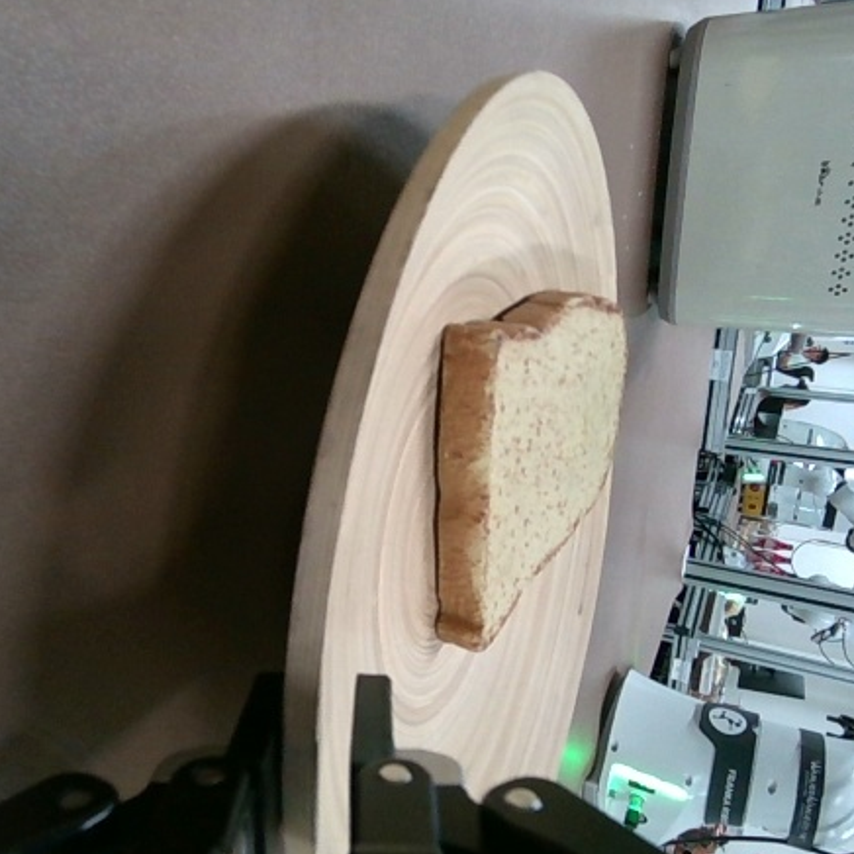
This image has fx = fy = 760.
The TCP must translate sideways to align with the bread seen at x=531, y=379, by 6.3cm right.
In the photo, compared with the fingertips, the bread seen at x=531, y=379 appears higher.
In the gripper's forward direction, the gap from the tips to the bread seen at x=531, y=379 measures 9.3cm.
